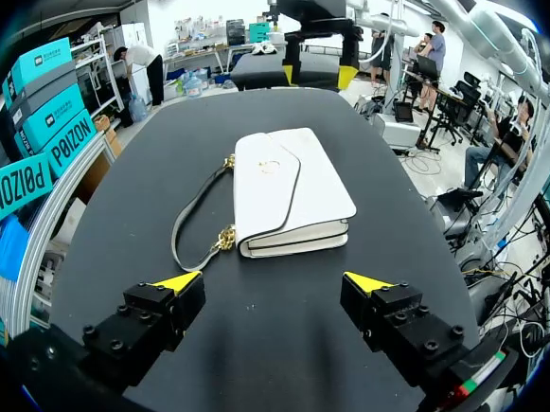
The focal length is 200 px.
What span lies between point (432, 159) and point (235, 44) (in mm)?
4222

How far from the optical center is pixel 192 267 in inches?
9.22

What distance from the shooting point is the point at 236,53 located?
3339 millimetres

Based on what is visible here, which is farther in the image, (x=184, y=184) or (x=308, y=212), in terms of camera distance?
(x=184, y=184)

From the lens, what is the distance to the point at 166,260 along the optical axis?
0.240 metres

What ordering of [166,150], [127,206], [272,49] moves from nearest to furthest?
[127,206] → [166,150] → [272,49]

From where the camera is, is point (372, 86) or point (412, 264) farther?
point (372, 86)

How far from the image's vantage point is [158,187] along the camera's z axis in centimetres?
33.9

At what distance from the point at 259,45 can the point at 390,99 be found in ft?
4.653

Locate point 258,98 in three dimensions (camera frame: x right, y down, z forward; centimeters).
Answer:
(-5.5, -37.5, 62.5)

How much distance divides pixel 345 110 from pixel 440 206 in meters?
0.805

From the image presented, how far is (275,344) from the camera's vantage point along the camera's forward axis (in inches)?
6.85

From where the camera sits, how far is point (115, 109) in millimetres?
2295

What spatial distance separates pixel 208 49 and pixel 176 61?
772 mm

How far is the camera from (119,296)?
196 mm

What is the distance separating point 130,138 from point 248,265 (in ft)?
9.678

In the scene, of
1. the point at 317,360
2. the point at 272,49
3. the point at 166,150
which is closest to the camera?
the point at 317,360

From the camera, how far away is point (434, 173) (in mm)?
1537

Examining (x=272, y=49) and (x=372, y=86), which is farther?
(x=372, y=86)

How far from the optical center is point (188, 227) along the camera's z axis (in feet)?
0.908

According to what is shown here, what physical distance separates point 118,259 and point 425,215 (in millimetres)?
510

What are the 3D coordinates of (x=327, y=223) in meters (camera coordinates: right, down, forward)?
(0.059, 0.020, 0.220)

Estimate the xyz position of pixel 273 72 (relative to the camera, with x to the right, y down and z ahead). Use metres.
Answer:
(-0.008, -0.733, 0.927)
